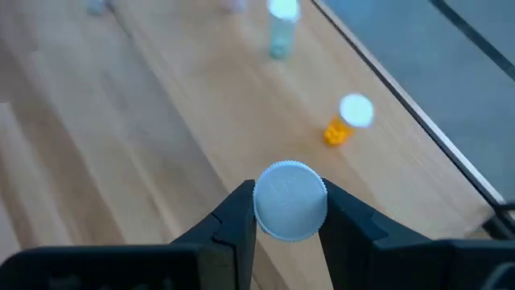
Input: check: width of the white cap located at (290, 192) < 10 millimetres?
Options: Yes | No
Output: No
